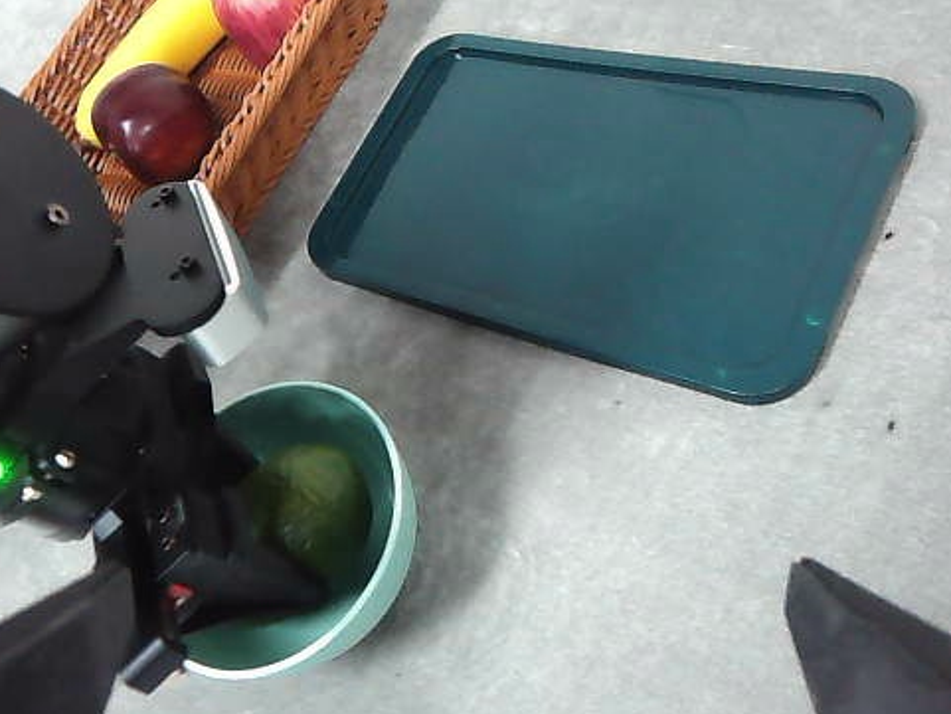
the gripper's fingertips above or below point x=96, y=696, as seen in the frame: Above.
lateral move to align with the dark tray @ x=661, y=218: 9.2 cm right.
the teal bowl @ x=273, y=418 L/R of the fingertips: Left.
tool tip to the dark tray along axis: 30.0 cm.
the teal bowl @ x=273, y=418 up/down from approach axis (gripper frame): 8.2 cm down.
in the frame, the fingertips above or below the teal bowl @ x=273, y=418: Below.
